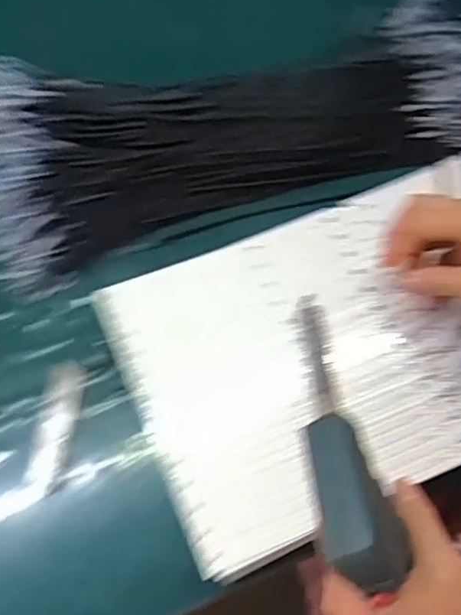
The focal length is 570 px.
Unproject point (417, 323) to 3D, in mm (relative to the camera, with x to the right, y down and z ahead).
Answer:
(147, 13, 438)

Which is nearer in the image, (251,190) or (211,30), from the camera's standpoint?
(251,190)

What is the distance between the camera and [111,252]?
20.80 inches

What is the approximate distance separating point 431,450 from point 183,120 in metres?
0.349

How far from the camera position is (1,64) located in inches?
22.08

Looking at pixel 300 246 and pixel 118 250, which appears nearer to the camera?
pixel 300 246

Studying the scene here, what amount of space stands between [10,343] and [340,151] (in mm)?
337

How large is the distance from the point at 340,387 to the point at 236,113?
0.271 meters

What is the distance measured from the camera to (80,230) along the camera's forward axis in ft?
1.702

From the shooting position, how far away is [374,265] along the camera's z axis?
1.537 feet

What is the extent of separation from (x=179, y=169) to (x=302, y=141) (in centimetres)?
11.4

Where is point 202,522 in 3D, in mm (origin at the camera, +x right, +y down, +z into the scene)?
(-20, 148, 375)

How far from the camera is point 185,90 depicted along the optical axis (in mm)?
548

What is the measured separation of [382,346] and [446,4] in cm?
40.0

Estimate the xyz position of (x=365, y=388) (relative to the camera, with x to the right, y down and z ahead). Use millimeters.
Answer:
(102, 61, 415)

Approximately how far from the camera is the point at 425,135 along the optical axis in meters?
0.559

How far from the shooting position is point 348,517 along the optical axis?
0.846 feet

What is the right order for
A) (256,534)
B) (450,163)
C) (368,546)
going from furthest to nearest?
(450,163) → (256,534) → (368,546)

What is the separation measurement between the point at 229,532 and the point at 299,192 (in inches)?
12.69

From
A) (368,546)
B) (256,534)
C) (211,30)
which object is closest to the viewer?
(368,546)

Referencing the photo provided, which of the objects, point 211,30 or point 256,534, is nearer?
point 256,534

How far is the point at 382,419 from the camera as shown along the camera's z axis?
40.3 cm

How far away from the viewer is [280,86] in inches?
21.80
